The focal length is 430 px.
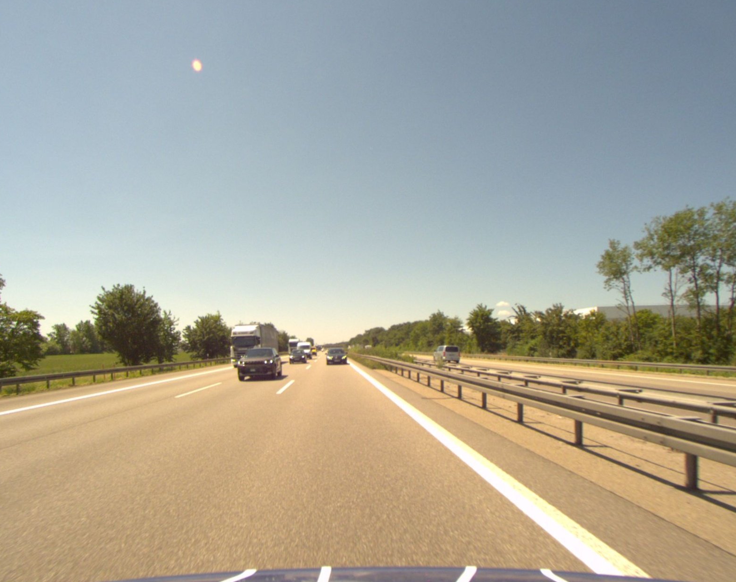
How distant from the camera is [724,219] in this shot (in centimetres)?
3152

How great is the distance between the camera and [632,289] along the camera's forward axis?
129 ft

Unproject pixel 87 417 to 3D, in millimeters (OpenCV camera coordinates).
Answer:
(-7601, 3366, 10477)

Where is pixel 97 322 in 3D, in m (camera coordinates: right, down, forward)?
(-23.88, 2.70, 35.46)

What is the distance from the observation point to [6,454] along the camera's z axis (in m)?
6.52

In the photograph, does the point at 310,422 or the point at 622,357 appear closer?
the point at 310,422

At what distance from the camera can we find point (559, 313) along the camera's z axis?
165 feet

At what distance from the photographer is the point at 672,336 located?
35739mm

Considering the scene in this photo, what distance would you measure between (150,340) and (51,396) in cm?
2335

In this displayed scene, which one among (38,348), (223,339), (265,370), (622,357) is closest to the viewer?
(265,370)

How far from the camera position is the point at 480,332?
7610 cm

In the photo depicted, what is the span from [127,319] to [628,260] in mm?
43064

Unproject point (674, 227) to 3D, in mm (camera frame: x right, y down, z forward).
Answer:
(21058, -4080, 33068)

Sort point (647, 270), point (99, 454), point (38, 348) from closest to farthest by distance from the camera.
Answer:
point (99, 454), point (38, 348), point (647, 270)

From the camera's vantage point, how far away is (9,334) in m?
22.9

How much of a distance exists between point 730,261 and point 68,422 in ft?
131

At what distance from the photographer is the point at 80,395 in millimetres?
16184

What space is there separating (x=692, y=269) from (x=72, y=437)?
3766cm

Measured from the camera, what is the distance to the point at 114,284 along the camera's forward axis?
3651 centimetres

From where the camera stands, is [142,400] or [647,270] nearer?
[142,400]

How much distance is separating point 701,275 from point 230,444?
35495 mm

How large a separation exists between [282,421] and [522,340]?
56.4 metres

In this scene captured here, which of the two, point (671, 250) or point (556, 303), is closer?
point (671, 250)
